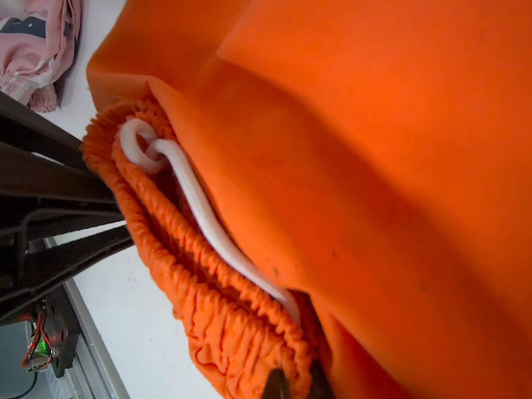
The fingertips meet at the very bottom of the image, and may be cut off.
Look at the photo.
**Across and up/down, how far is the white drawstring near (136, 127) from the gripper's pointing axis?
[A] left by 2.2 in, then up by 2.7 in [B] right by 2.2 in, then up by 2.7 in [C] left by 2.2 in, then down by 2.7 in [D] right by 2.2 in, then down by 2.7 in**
[A]

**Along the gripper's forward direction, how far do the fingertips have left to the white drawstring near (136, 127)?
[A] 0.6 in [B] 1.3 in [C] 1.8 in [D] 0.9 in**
[C]

